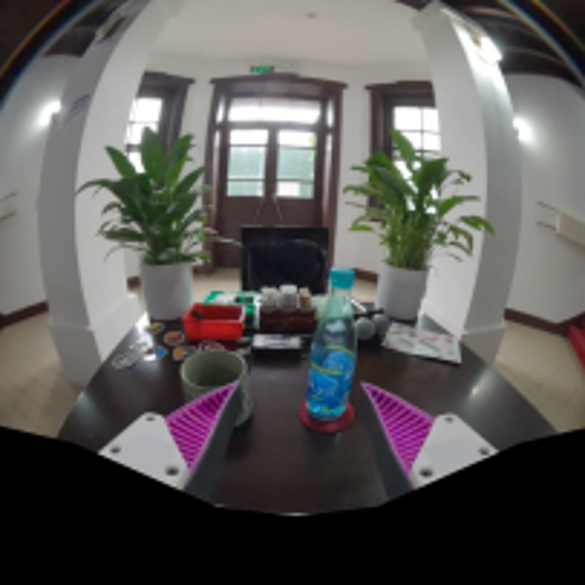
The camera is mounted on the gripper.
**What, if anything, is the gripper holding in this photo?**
The gripper is not holding anything.

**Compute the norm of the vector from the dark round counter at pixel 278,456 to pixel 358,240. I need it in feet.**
11.3 ft

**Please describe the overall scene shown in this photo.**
The photo shows a wide-angle view of a dark table in a white-walled room, with a bottle, a mug and various small items on it. Two leafy plants in white pots stand towards the far side, and a dark-framed door with glass panes is visible in the background.

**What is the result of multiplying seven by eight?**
Fifty-six

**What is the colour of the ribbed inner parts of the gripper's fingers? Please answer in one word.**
Purple

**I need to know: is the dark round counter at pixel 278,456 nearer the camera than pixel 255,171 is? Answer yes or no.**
Yes

